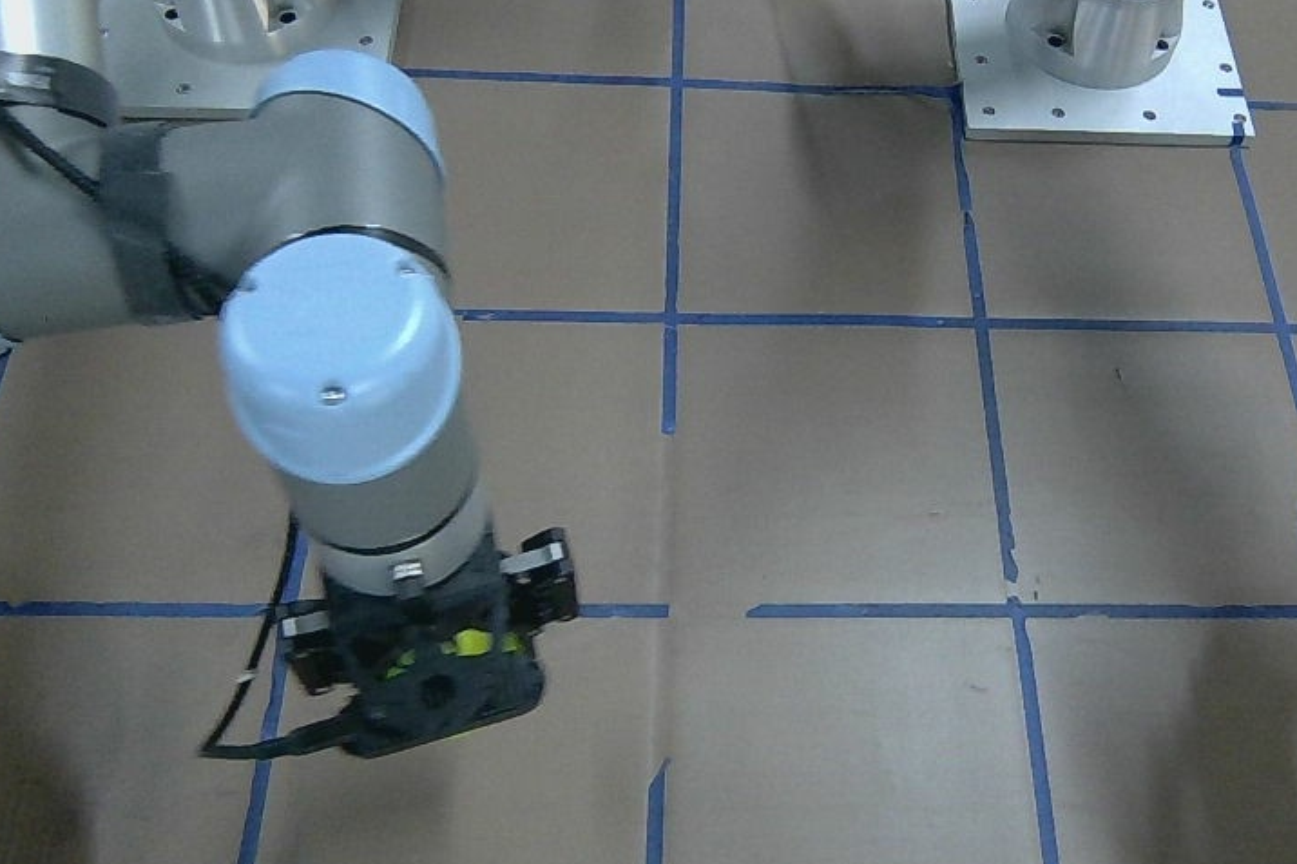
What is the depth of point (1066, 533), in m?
0.899
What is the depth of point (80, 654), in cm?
82.3
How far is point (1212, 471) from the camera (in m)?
0.928
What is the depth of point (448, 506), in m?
0.502
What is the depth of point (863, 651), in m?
0.843
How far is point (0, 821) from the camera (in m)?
0.769
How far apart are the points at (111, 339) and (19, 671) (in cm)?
25.7
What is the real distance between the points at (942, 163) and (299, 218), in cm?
68.6
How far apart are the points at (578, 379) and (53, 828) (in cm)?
44.2
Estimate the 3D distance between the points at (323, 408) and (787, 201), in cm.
66.4
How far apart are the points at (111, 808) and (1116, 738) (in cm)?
63.3
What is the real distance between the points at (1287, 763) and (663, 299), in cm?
54.9
